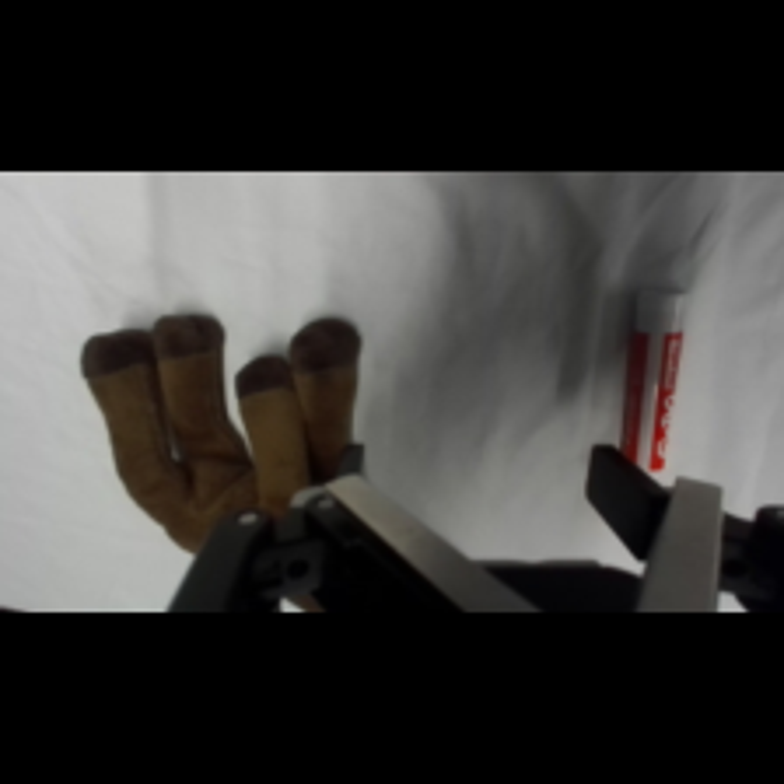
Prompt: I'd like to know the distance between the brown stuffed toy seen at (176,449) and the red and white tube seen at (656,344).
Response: Somewhere around 0.239 metres.

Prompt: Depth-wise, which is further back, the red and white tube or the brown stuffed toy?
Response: That's the brown stuffed toy.

